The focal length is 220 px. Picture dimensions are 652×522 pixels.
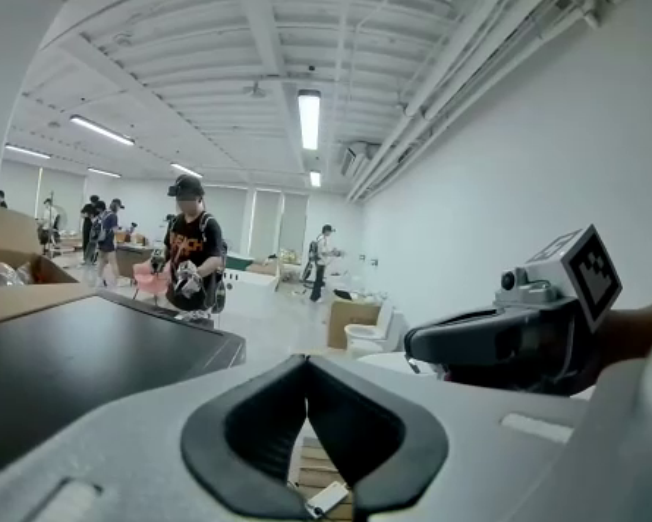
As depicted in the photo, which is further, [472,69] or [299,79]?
[299,79]

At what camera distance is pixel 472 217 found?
5.234 feet

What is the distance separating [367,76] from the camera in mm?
1672

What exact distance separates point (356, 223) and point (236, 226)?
260.0 cm

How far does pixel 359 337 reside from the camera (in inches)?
96.08

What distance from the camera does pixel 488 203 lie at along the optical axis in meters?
1.41

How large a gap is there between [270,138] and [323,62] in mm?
2068

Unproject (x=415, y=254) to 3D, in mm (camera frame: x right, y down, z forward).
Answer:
(1063, -72, 2564)

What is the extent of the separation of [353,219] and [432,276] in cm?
263.2

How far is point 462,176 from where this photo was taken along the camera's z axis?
67.90 inches

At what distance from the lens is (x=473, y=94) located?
1172 millimetres

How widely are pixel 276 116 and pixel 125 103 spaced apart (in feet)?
7.17

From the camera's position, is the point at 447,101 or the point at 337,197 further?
the point at 337,197

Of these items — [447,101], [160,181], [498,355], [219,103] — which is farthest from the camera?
[160,181]

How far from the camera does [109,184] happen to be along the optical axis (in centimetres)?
375.1

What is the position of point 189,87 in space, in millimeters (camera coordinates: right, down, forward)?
(-1535, -2004, 1834)

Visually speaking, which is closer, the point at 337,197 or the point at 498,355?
the point at 498,355

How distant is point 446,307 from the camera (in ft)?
6.01

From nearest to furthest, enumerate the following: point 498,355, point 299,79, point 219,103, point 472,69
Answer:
point 498,355 → point 472,69 → point 299,79 → point 219,103

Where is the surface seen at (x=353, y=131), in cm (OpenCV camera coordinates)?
(42.2, -182.7, 284.2)

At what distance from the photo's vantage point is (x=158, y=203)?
13.407ft

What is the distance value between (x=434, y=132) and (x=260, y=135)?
2.68 meters

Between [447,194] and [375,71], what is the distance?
4.315 feet
